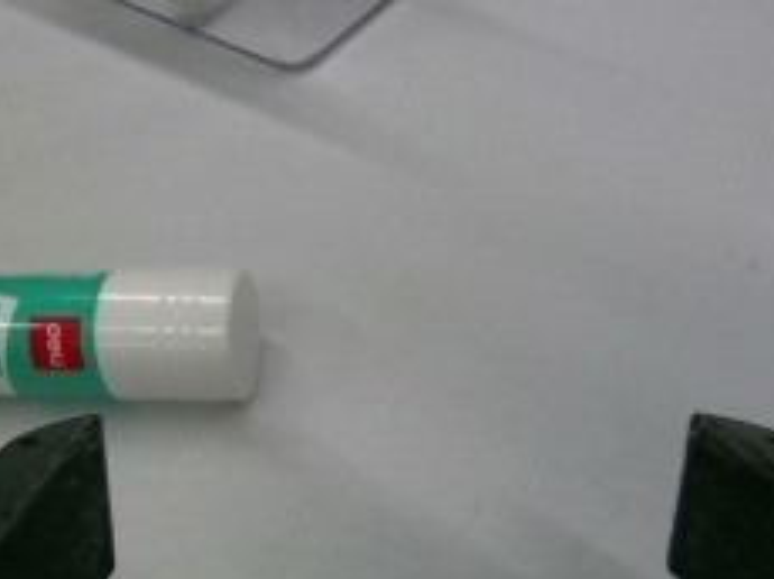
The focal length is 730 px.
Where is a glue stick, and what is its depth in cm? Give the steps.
Location: (129, 334)
Edges: (15, 277), (15, 395)
Size in pixels = 395 - 277 = 118 px
Real size ≈ 2.3 cm
Depth = focal length · real size / size in pixels = 730 · 2.3 / 118 = 14.2 cm
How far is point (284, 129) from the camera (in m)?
0.194
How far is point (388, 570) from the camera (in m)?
0.127
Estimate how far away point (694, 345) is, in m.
0.144
